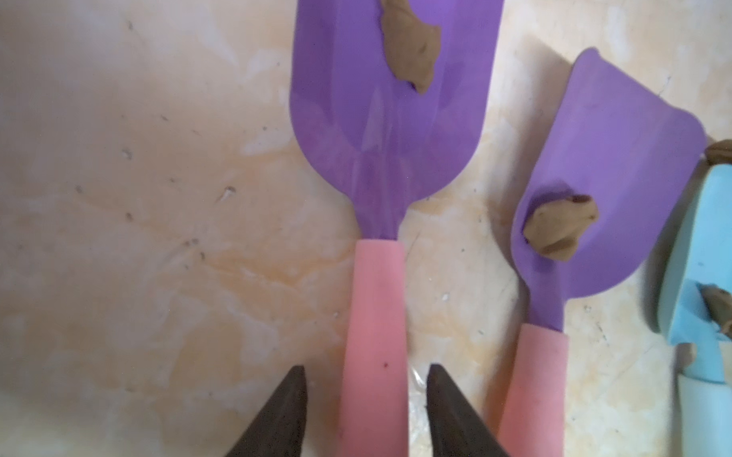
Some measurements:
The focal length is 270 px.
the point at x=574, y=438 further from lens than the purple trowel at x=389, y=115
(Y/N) Y
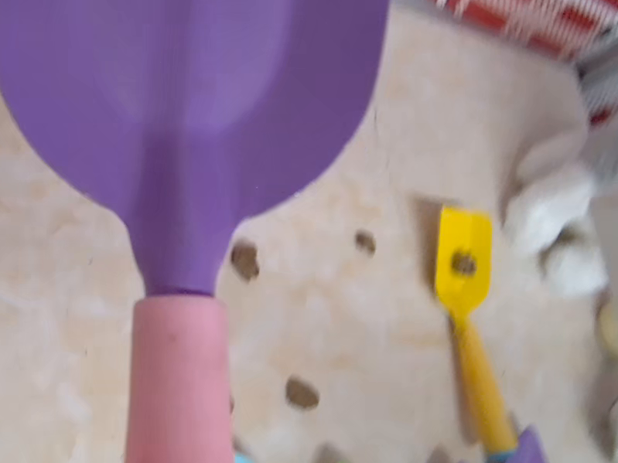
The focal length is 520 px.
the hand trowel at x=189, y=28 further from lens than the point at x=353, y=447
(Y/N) N
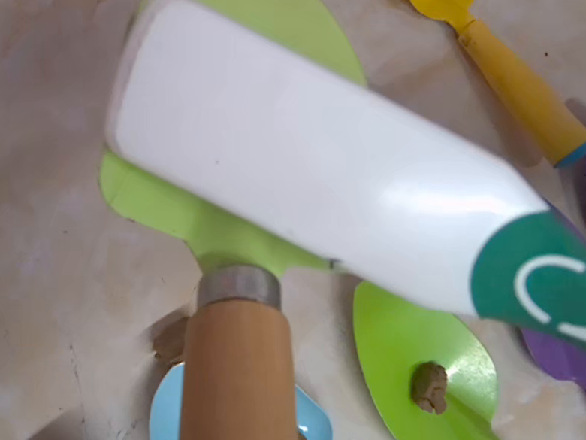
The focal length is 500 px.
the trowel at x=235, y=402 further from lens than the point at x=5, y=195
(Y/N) N
